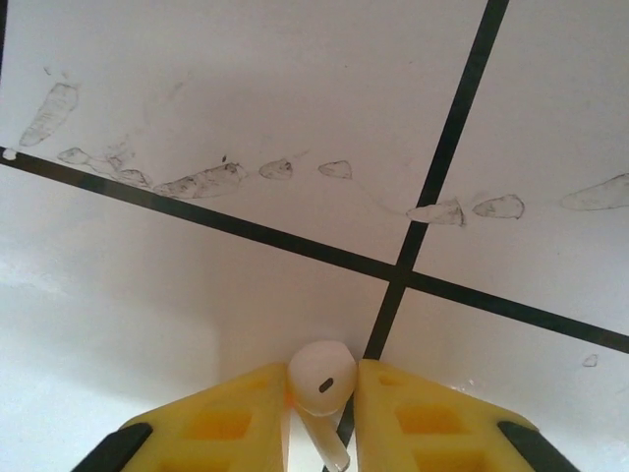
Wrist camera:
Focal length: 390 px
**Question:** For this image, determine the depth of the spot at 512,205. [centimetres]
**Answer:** I'd estimate 8 cm.

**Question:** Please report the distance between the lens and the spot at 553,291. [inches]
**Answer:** 3 in, roughly.

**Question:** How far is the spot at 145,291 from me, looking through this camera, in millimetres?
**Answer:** The camera is 93 mm from the spot at 145,291.

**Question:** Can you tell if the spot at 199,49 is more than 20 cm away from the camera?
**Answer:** no

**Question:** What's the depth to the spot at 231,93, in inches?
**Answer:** That's 3 in.

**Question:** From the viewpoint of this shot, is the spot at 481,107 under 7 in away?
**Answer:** yes

